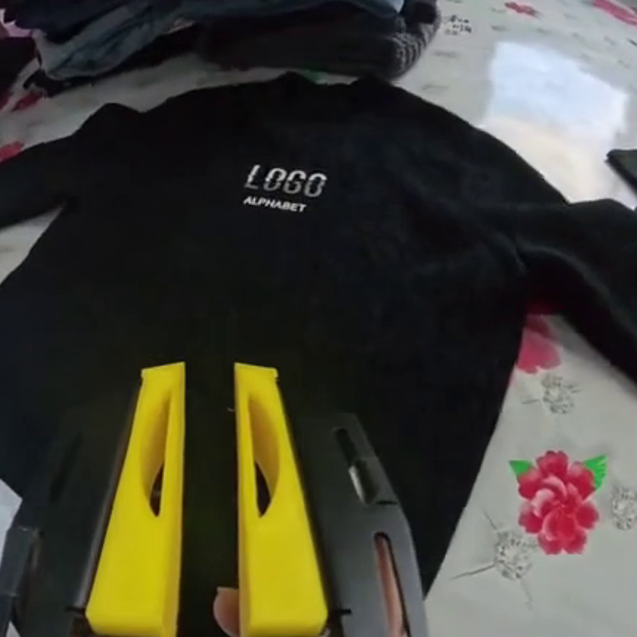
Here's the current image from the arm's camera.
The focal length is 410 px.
(1) Tell me the distance between point (x=308, y=316) and point (x=404, y=157). Give it in mm.
Solution: 277
(2) Tell me the distance between point (x=469, y=305) and point (x=453, y=465). Give it in mm.
Solution: 156
(3) Tell me the distance between point (x=394, y=244) and point (x=127, y=258). Give it in mm.
Solution: 310
